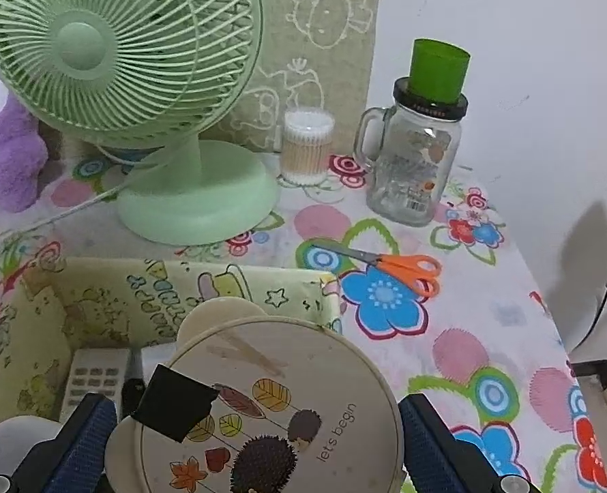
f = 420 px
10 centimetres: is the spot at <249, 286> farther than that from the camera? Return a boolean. true
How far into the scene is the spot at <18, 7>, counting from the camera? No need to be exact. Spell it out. nineteen centimetres
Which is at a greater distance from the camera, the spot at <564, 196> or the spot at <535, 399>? the spot at <564, 196>
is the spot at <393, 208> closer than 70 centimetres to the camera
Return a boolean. true
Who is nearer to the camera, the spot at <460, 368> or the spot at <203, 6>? the spot at <203, 6>
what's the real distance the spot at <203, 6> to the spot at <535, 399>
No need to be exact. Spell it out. thirty-seven centimetres
